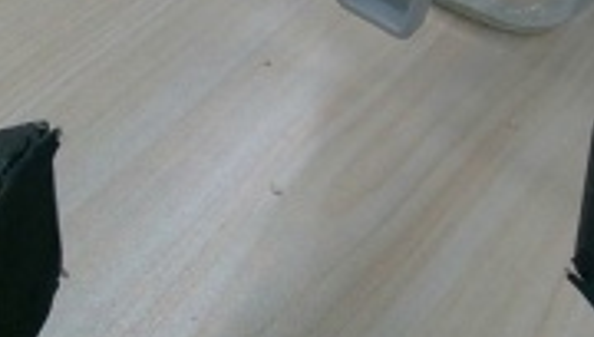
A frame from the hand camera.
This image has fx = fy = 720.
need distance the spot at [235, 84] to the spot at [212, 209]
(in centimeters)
3.7 centimeters.
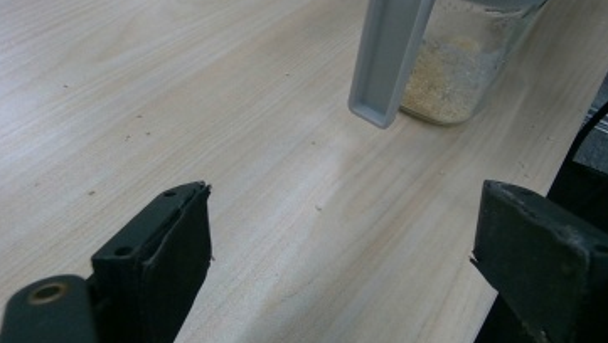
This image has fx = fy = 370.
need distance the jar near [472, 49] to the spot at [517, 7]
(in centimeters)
2.3 centimeters.
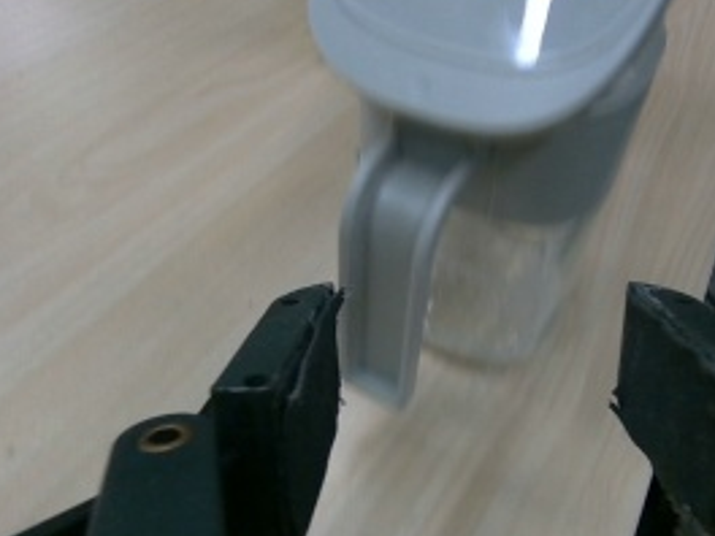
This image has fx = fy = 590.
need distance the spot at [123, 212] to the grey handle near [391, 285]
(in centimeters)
15.7 centimeters.
